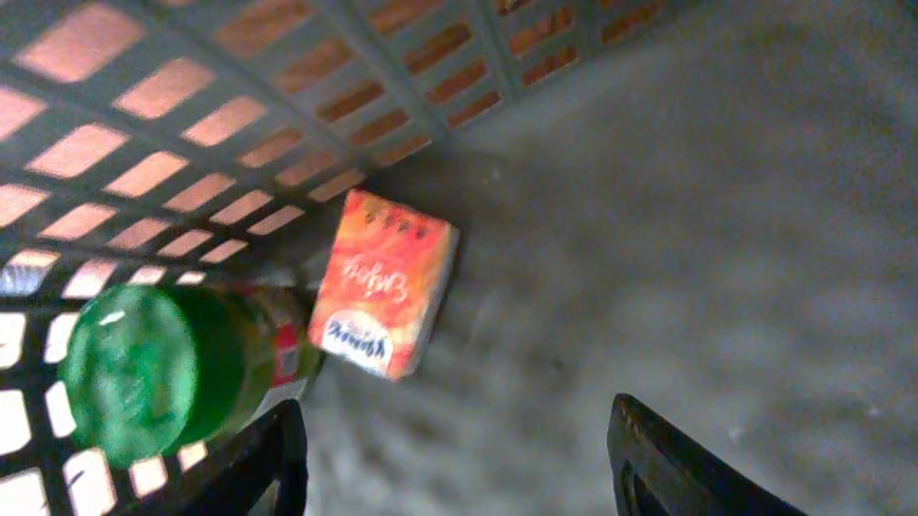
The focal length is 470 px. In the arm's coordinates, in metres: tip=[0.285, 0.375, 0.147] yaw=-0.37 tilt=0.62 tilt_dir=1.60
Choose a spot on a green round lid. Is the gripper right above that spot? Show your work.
Green round lid: pixel (129, 367)
Spot straight below the gripper: (530, 361)
Error right in the picture ≈ -0.139 m
Error up in the picture ≈ 0.001 m
Picture right, in the arm's axes = (cos(yaw), sin(yaw)) = (cos(-0.37), sin(-0.37)) = (0.932, -0.362)
Picture up, in the arm's axes = (-sin(yaw), cos(yaw)) = (0.362, 0.932)
Move = error right × picture right + error up × picture up = -0.139 × (0.932, -0.362) + 0.001 × (0.362, 0.932) = (-0.129, 0.051) m
New position = tip + move = (0.285, 0.375) + (-0.129, 0.051) = (0.156, 0.426) m
Length of the move = √((-0.129)² + 0.051²) = 0.139 m
Lined up (within 0.02 m)? 0.139 ≥ 0.02, so no
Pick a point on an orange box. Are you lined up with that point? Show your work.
Orange box: pixel (393, 250)
Spot straight below the gripper: (530, 361)
Error right in the picture ≈ -0.056 m
Error up in the picture ≈ 0.049 m
Picture right, in the arm's axes = (cos(yaw), sin(yaw)) = (cos(-0.37), sin(-0.37)) = (0.932, -0.362)
Picture up, in the arm's axes = (-sin(yaw), cos(yaw)) = (0.362, 0.932)
Move = error right × picture right + error up × picture up = -0.056 × (0.932, -0.362) + 0.049 × (0.362, 0.932) = (-0.034, 0.066) m
New position = tip + move = (0.285, 0.375) + (-0.034, 0.066) = (0.251, 0.441) m
Length of the move = √((-0.034)² + 0.066²) = 0.074 m
Lined up (within 0.02 m)? 0.074 ≥ 0.02, so no
